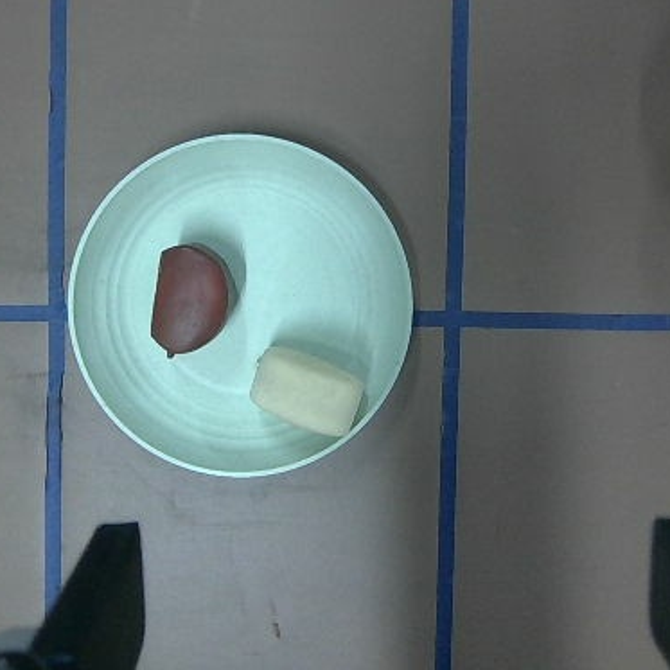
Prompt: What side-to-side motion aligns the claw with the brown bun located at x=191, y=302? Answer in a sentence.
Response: My estimate is 8.9 centimetres left.

